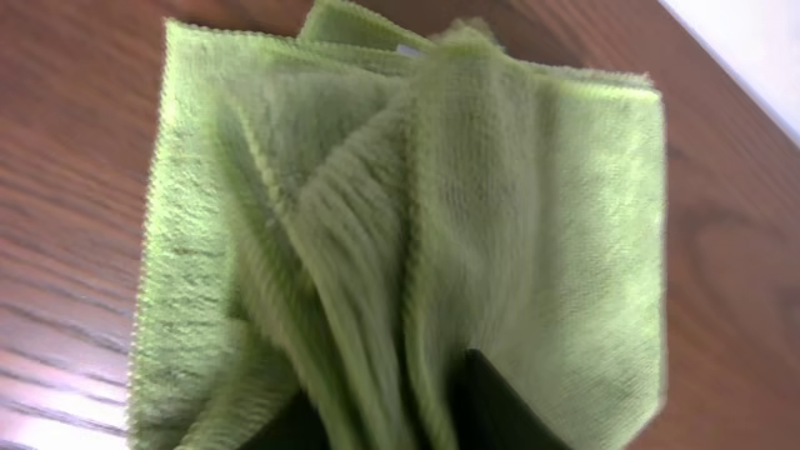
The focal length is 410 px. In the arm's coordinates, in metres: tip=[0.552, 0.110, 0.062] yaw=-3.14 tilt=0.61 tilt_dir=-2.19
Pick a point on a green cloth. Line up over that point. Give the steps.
Green cloth: at (406, 200)
Where the gripper would land: (399, 369)
Error right in the picture ≈ 0.016 m
Error up in the picture ≈ 0.043 m
Picture right, in the arm's axes = (cos(yaw), sin(yaw)) = (cos(-3.14), sin(-3.14)) = (-1.000, -0.002)
Picture up, in the arm's axes = (-sin(yaw), cos(yaw)) = (0.002, -1.000)
Move = error right × picture right + error up × picture up = 0.016 × (-1.000, -0.002) + 0.043 × (0.002, -1.000) = (-0.016, -0.043) m
Goal = tip + move = (0.552, 0.110) + (-0.016, -0.043) = (0.536, 0.067) m
Distance to move = √((-0.016)² + (-0.043)²) = 0.046 m
Lined up to begin with (within 0.02 m)? 0.046 ≥ 0.02, so no
